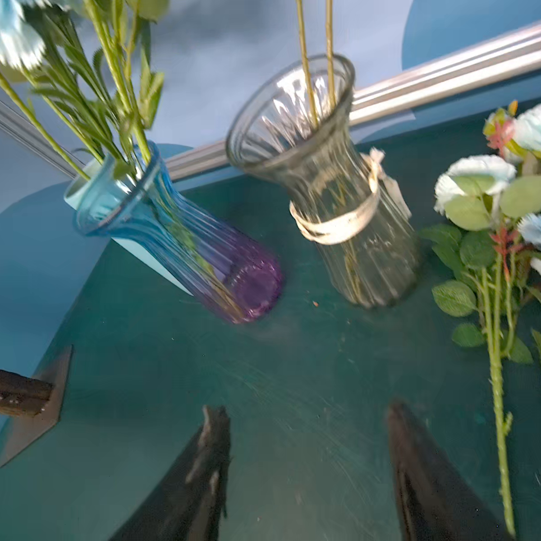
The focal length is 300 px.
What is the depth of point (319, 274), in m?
0.398
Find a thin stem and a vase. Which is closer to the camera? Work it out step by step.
Thin stem: pixel (306, 68), depth ≈ 21.4 cm
Vase: pixel (297, 151), depth ≈ 18.5 cm
Depths: 18.5 < 21.4
Closer to the camera: vase
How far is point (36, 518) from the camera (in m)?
0.416
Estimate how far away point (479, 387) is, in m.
0.257
